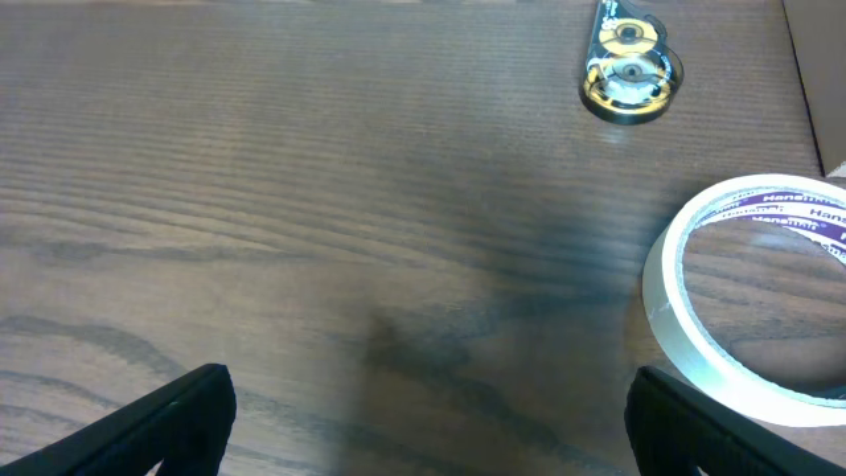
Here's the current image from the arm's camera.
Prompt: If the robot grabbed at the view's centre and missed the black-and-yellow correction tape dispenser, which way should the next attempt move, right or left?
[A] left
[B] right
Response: [B] right

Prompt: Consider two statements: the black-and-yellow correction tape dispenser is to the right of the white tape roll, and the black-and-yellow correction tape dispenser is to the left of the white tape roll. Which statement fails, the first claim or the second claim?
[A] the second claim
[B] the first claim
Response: [B] the first claim

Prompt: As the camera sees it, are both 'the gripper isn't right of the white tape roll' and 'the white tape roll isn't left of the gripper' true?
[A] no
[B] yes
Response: [B] yes

